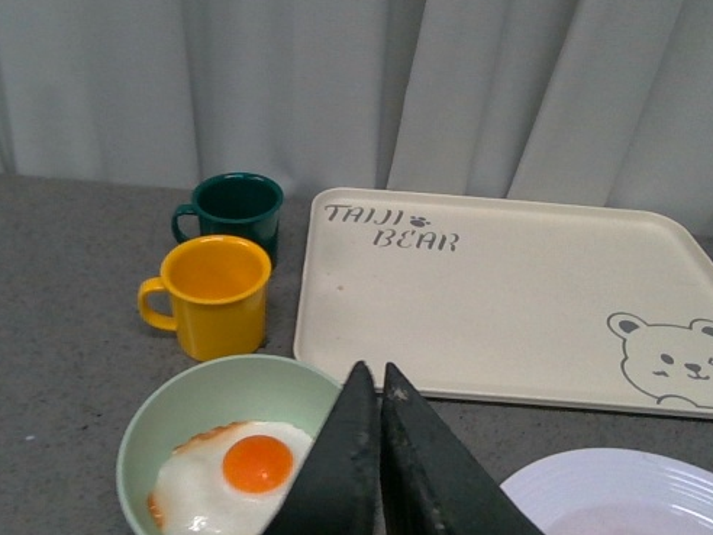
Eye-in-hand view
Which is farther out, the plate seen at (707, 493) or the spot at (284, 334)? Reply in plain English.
Comparing the spot at (284, 334) and the plate seen at (707, 493), the more distant object is the spot at (284, 334).

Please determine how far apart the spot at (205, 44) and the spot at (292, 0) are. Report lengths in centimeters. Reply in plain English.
Measured in 3D, the distance from the spot at (205, 44) to the spot at (292, 0) is 9.6cm.

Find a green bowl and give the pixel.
(164, 421)

